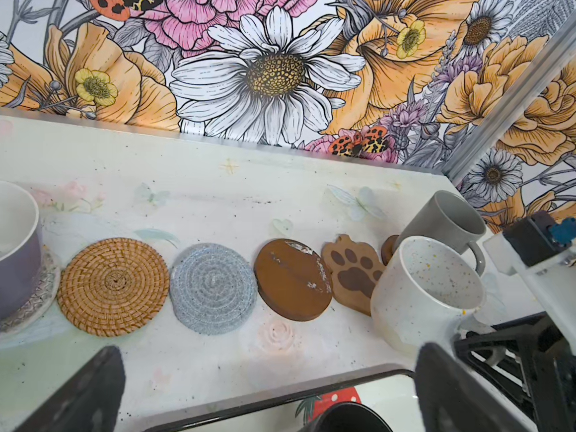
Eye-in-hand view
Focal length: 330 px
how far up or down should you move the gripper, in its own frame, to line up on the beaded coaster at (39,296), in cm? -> down by 15.2 cm
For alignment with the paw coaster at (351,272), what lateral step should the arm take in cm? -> right by 12.1 cm
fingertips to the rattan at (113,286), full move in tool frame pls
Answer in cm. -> left by 16.4 cm; down by 16.9 cm; forward by 20.8 cm
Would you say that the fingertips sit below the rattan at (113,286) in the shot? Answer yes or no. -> yes
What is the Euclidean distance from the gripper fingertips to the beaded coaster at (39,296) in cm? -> ~32.0 cm
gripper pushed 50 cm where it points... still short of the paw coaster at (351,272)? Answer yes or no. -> no
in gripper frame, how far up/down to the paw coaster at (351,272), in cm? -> down by 25.0 cm
